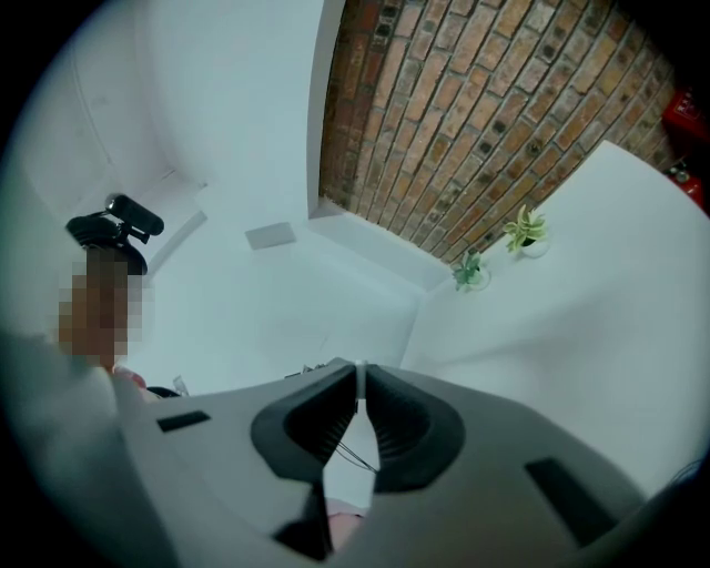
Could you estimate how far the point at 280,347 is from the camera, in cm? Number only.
63.6
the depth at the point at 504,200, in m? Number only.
0.442
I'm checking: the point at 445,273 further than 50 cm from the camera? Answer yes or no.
yes
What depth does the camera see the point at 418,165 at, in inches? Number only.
19.9
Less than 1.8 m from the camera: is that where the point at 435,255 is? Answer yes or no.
yes
